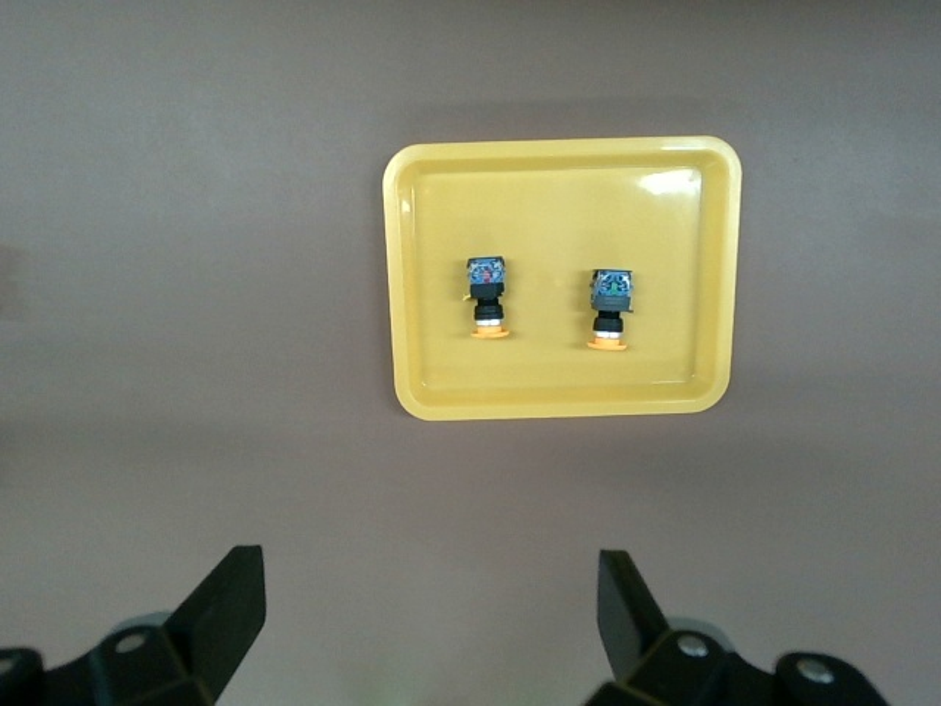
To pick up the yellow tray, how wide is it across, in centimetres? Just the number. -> 33.6
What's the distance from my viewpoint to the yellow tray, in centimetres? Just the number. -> 55.7
